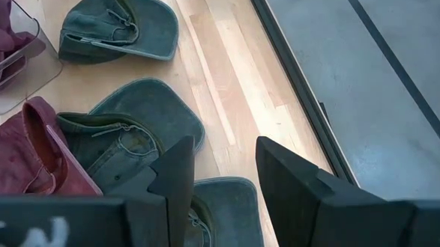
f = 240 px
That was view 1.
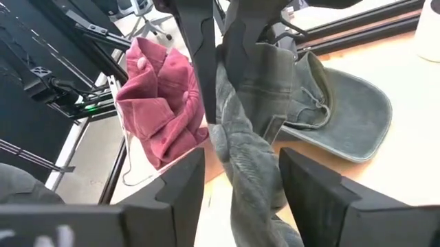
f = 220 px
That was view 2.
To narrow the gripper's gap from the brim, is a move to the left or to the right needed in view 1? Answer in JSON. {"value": "left"}
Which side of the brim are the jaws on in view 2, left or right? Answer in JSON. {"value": "left"}
